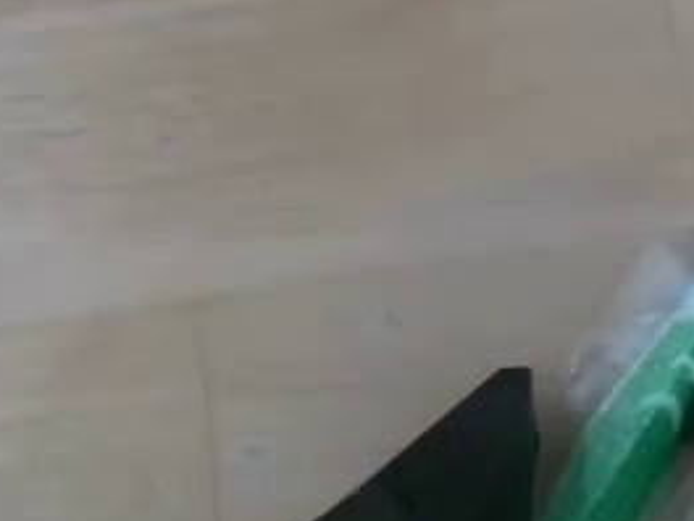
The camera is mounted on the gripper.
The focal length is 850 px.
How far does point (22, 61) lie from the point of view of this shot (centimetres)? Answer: It's 12.2 cm away.
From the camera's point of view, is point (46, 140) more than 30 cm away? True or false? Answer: False
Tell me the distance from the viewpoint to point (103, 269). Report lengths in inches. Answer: That's 4.4 in.
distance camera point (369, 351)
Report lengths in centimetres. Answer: Roughly 10.5 cm from the viewpoint.
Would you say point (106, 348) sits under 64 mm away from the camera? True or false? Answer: False
